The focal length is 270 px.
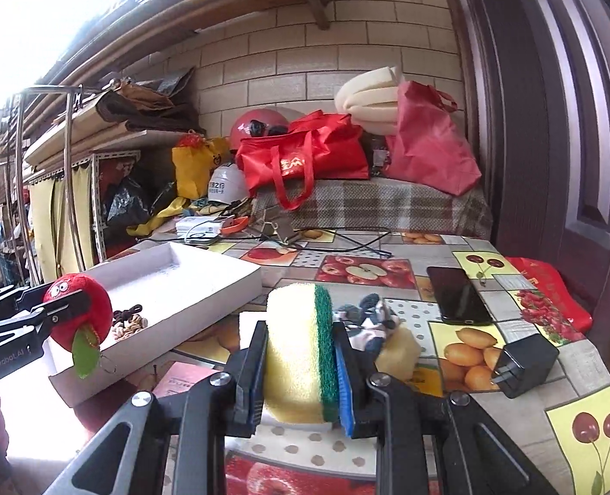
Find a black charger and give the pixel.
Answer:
[523,365]

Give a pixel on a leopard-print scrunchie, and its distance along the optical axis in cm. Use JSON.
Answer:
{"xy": [372, 317], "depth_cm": 17.4}

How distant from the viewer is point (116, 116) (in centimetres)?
67.3

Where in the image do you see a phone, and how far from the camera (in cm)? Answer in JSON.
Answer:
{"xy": [456, 294], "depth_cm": 33.8}

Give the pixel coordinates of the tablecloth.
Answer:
[584, 421]

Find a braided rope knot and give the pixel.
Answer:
(130,324)

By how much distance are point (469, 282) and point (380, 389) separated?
381mm

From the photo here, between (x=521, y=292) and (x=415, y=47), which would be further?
(x=415, y=47)

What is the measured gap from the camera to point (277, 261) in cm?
48.7

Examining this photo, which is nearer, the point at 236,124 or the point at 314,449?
the point at 314,449

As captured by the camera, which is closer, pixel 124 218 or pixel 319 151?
pixel 319 151

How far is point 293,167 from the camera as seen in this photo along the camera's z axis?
29.50 inches

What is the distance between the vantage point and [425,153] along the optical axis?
2.115ft

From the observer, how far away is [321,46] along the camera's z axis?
36.28 inches

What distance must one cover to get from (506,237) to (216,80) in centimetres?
136.4

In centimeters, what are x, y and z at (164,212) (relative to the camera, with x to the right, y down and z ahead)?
(-56.6, -14.7, 97.1)

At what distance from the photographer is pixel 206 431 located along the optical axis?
4.9cm

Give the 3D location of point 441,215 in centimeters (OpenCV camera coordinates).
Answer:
(37.2, -9.0, 65.8)

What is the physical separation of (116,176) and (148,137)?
0.33 meters

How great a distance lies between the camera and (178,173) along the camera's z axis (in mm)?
957

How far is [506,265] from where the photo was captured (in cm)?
42.1

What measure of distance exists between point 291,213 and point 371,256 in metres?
0.37
